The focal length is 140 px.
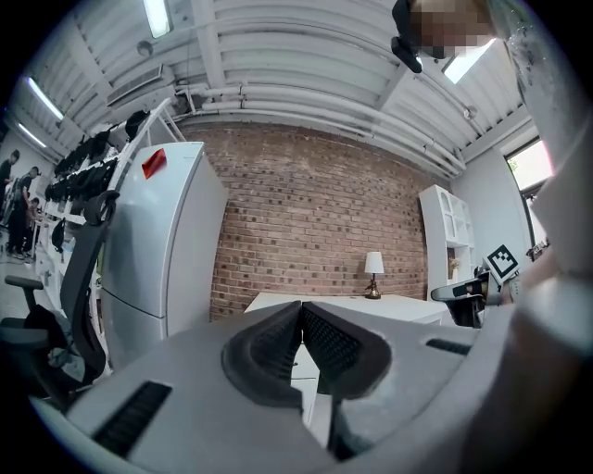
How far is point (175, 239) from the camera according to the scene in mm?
495

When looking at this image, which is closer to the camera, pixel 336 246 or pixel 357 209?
pixel 336 246

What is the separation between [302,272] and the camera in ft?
3.548

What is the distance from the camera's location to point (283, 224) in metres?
1.138

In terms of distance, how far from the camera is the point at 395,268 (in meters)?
1.208

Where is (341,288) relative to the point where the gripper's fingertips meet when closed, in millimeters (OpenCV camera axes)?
(352, 391, 988)

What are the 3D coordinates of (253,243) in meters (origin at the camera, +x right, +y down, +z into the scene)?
(-0.355, 0.068, 1.071)

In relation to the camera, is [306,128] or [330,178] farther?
[306,128]

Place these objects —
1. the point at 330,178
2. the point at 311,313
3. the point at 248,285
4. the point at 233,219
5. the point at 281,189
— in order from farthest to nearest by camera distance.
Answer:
1. the point at 330,178
2. the point at 281,189
3. the point at 233,219
4. the point at 248,285
5. the point at 311,313

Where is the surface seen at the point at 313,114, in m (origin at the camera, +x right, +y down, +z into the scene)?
(0.162, -1.286, 1.200)

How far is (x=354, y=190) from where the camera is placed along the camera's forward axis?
131.1 cm

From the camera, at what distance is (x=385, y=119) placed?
3.637ft

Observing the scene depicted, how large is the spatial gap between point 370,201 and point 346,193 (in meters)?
0.278

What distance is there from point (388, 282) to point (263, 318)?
1.469 meters

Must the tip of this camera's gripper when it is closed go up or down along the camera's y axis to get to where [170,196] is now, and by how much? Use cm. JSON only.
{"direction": "up", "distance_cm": 22.1}

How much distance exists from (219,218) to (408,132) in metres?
2.292

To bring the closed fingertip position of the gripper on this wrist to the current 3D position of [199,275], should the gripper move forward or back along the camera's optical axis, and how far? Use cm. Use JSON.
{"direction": "forward", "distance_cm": 61.2}

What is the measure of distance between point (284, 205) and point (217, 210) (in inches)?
21.29

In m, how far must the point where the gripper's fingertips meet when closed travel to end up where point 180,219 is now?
0.682

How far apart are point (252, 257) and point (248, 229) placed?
0.233 m

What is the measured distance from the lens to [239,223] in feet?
3.560

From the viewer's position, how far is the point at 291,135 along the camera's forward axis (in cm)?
134.9

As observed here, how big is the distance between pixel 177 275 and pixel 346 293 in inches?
45.83

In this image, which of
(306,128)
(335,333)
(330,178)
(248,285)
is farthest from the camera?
(306,128)

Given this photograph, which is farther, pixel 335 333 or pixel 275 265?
pixel 275 265

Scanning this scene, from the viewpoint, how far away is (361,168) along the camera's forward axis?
1.391 metres

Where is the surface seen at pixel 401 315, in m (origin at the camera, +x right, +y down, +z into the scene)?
(0.541, 0.420, 0.574)
